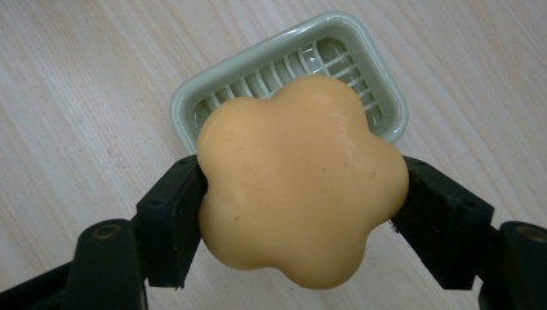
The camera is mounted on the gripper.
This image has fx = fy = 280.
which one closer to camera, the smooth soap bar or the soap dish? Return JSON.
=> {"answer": "smooth soap bar"}
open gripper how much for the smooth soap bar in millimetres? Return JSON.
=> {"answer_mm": 56}
